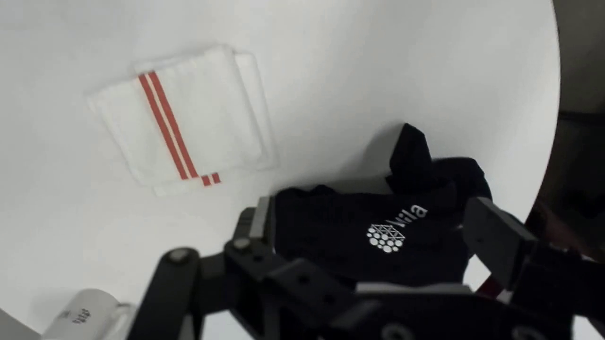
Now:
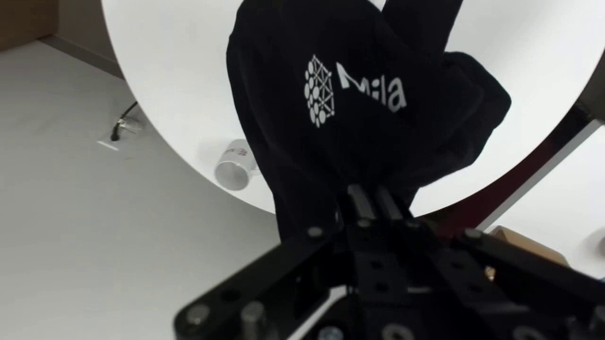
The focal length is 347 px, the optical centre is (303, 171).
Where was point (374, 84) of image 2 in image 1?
moved
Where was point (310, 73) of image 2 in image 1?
moved
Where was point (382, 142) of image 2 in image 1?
moved
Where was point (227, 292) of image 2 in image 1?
on the gripper
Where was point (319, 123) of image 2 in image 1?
moved
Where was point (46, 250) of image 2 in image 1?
out of view
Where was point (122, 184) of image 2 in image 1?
out of view
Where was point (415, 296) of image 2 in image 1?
on the gripper
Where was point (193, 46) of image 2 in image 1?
out of view
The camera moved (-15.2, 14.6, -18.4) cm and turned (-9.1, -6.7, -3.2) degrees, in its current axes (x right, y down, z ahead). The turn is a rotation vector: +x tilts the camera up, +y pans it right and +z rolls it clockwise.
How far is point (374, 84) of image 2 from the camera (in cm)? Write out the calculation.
In image 1: it moved, so can't triangulate
Depth ≈ 18.7 cm
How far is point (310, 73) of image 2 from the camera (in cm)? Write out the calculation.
In image 1: it moved, so can't triangulate
Depth ≈ 20.4 cm
